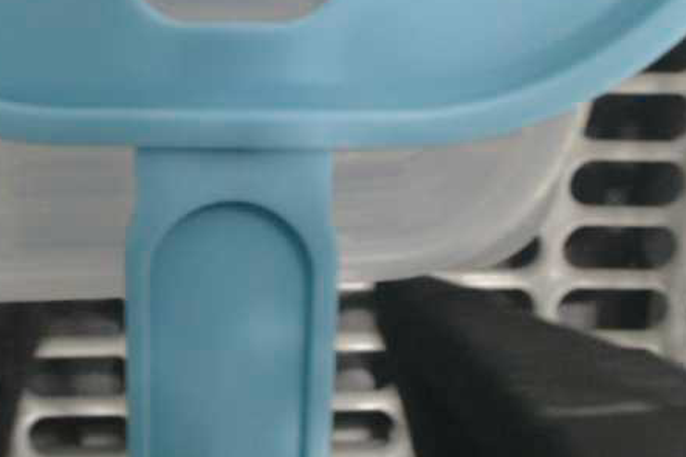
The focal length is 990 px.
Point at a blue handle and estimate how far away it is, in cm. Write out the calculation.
Pixel: (234, 389)
Opposite edges: (127, 366), (332, 366)
Size in pixels = 332 - 127 = 205 px
Physical size ≈ 2.4 cm
Depth = focal length * physical size / size in pixels = 990 * 2.4 / 205 = 11.6 cm
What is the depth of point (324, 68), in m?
0.11
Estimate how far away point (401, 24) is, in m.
0.11
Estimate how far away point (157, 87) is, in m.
0.11
